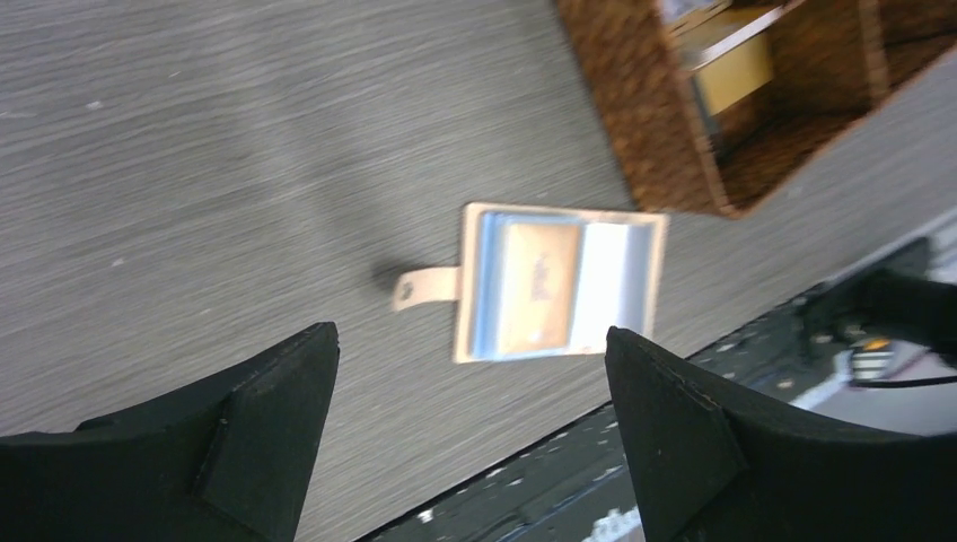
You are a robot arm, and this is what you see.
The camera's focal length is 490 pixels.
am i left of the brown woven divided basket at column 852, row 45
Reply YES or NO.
YES

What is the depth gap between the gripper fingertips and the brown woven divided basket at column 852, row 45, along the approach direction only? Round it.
Something like 0.23 m.

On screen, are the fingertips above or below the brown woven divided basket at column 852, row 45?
In the camera image, the fingertips are below the brown woven divided basket at column 852, row 45.

